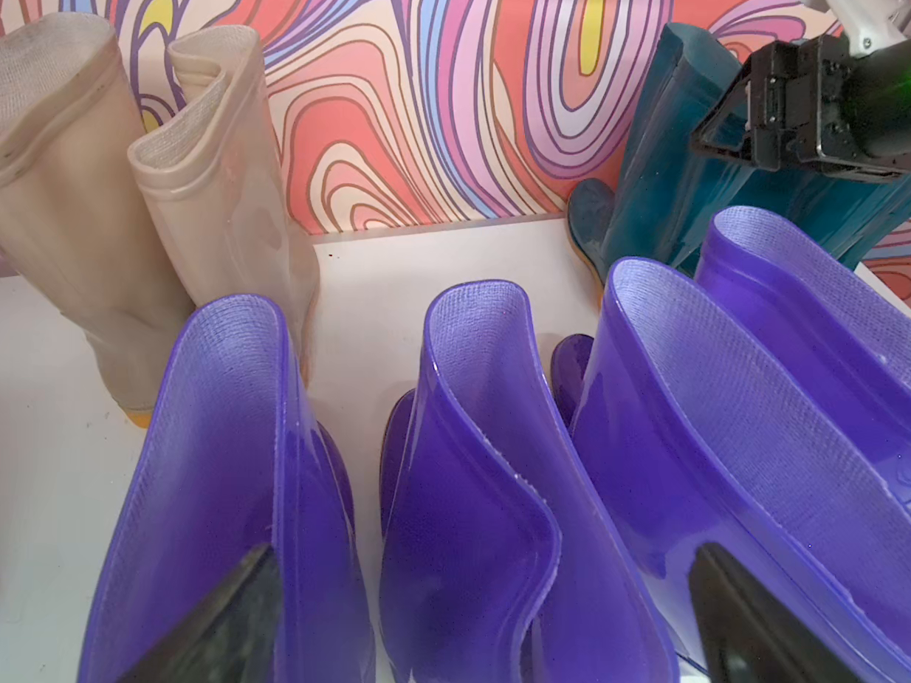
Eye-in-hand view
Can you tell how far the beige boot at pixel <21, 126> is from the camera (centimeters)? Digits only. 24.4
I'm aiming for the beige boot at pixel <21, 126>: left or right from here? left
